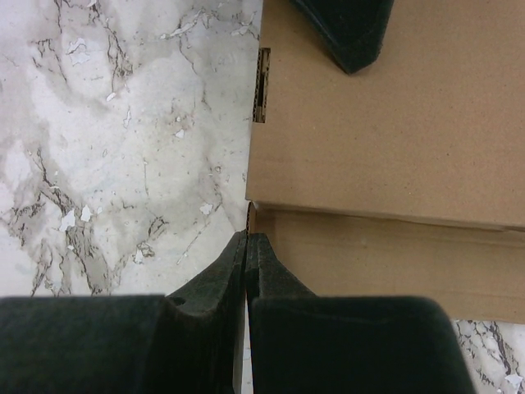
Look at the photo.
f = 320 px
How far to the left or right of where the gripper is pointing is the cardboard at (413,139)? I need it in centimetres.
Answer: 6.5 cm to the right.
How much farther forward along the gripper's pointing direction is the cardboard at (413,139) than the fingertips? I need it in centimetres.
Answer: 1.5 cm.
